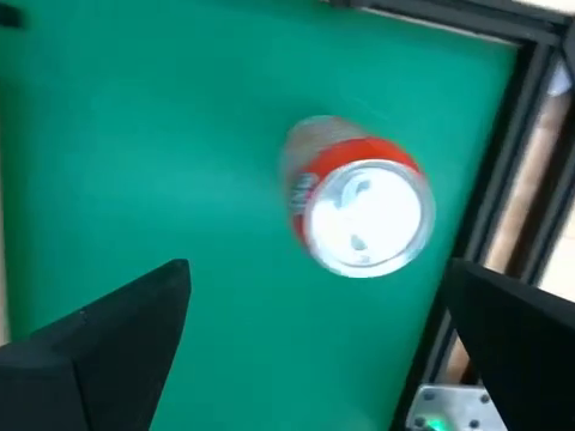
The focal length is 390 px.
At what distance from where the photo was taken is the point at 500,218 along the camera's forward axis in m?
0.298

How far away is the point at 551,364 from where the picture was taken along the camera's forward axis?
0.233 feet

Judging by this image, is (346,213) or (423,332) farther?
(423,332)

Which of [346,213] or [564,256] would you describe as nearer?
[346,213]

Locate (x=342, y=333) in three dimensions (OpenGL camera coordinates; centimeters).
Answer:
(4.7, -10.2, -33.8)

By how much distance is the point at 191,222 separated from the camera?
0.956 ft

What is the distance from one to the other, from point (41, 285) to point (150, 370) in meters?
0.267

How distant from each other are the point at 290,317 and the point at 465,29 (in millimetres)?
250

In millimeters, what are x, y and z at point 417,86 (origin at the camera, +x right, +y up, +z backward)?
(91, 90, -272)

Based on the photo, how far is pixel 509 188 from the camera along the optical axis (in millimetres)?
290

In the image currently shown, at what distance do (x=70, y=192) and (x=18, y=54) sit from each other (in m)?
0.092

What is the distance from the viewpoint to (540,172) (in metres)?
0.298

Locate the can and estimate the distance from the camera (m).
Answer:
[357, 214], 0.168 m

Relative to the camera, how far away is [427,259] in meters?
0.320

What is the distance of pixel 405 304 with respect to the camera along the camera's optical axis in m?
0.333

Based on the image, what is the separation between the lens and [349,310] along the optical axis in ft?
1.085

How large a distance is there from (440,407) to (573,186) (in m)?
0.220
